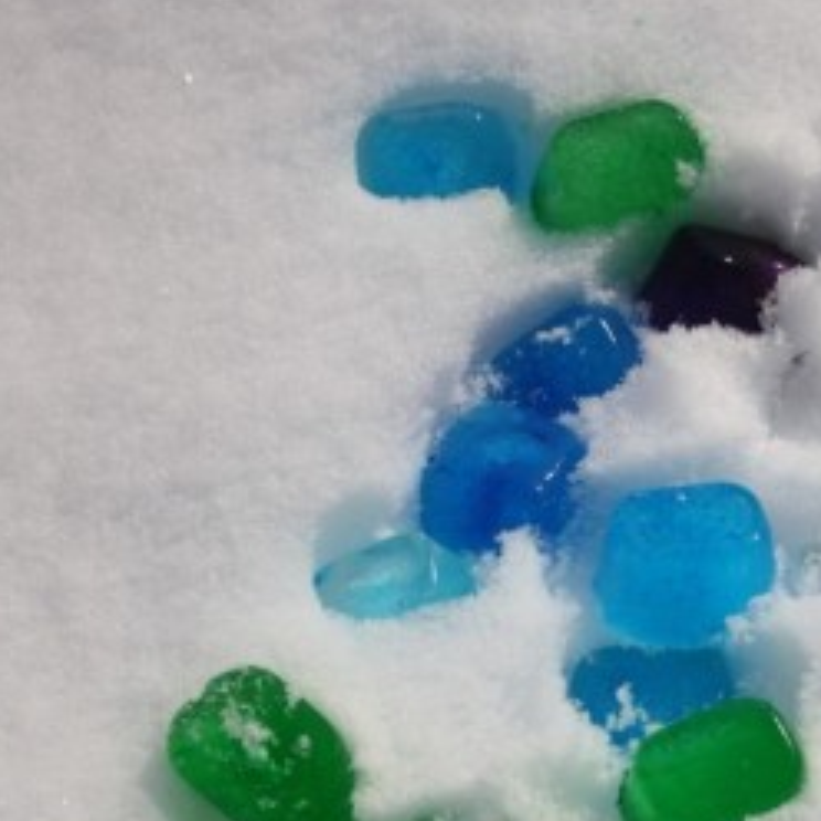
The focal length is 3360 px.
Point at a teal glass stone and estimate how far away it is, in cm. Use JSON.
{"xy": [395, 577], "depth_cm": 48.1}
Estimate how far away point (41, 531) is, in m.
0.491
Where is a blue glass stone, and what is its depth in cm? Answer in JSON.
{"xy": [683, 564], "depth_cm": 47.5}
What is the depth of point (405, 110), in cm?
49.7
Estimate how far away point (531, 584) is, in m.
0.487
